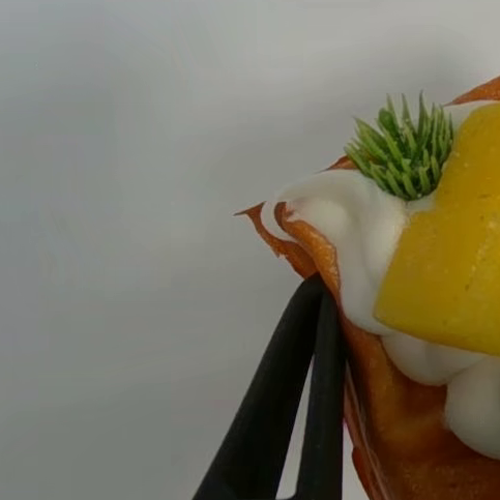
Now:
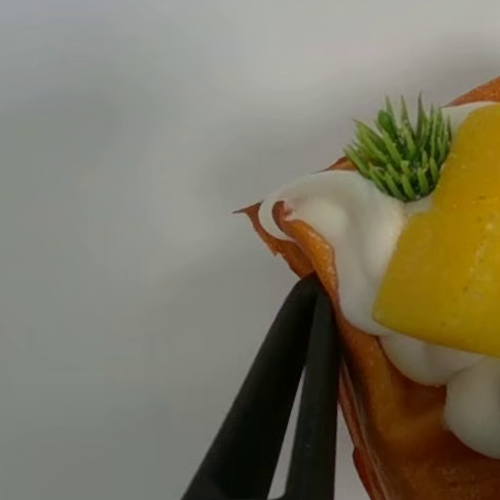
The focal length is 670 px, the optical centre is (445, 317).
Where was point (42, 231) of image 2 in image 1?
[147, 351]
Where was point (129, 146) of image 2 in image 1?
[226, 279]
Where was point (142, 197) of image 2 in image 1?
[236, 324]
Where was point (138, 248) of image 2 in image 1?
[231, 369]
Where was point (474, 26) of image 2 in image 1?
out of view
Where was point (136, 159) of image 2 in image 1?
[231, 291]
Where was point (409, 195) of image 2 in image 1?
moved
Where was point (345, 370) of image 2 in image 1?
on the gripper
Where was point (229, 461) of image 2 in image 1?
on the gripper
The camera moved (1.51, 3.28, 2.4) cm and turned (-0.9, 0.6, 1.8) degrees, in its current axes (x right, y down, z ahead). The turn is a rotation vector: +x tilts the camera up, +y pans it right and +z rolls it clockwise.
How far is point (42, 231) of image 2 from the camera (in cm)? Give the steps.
Same point in image 1: (147, 351)
Lens distortion: small
Corrected for the turn = (147, 351) rotated by (0.9, -0.6, -1.8) degrees = (140, 350)
Disparity in y = 350 − 231 = 119 px
Pixels from centre = 350 − 317 = 33 px
Depth = (focal length × move down − pixels from centre × move ahead) / disparity = (670 × 3.28 − 33 × 2.4) / 119 = (2197.6 − 79.2) / 119 = 2118.4 / 119 = 17.8 cm
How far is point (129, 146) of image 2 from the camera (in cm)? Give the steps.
Same point in image 1: (226, 279)
Lens distortion: small
Corrected for the turn = (226, 279) rotated by (0.9, -0.6, -1.8) degrees = (217, 275)
Disparity in y = 275 − 146 = 129 px
Pixels from centre = 275 − 317 = -42 px
Depth = (focal length × move down − pixels from centre × move ahead) / disparity = (670 × 3.28 − (-42) × 2.4) / 129 = (2197.6 − (-100.8)) / 129 = 2298.4 / 129 = 17.8 cm
